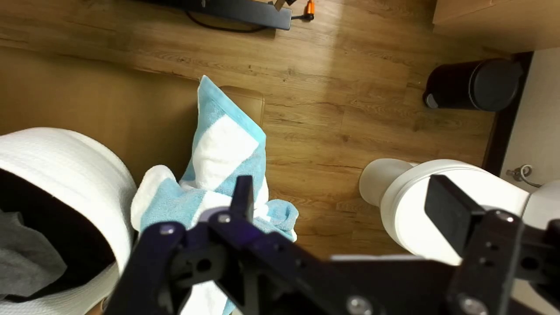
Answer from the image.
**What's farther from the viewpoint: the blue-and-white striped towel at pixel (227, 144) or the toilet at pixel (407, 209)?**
The toilet

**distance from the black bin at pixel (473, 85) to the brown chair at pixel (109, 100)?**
48.0 inches

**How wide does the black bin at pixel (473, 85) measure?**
7.3 inches

